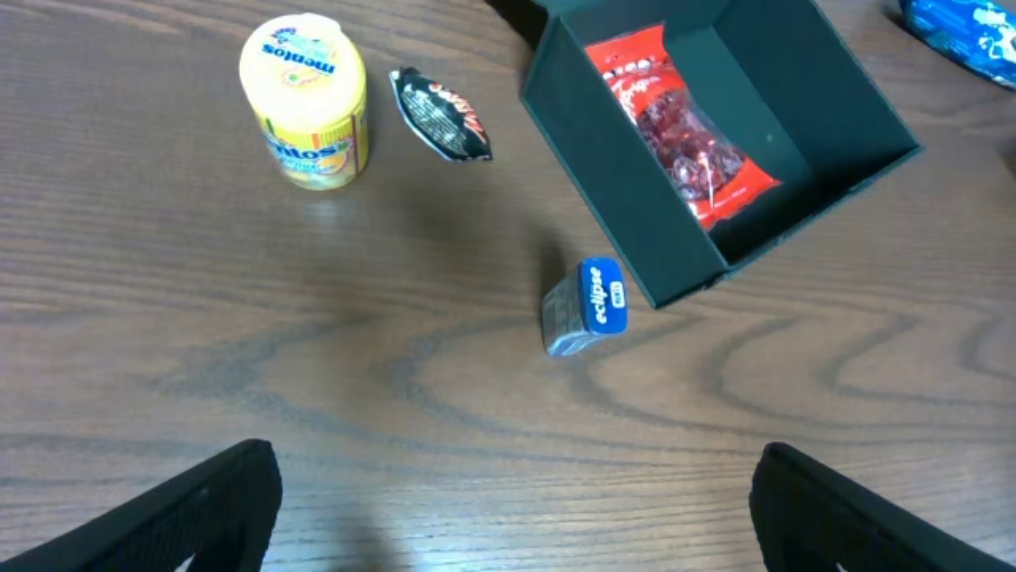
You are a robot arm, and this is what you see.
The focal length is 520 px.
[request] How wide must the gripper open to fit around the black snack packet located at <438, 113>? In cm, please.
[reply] Maybe 3.6 centimetres.
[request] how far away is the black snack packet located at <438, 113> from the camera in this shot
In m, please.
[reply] Its depth is about 0.333 metres.
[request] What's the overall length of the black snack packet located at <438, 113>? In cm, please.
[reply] Looks like 8.4 centimetres.
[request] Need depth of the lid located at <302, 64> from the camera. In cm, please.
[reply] I'd say 23.6 centimetres.
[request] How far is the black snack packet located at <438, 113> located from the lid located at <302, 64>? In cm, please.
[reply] Around 10.9 centimetres, point to point.
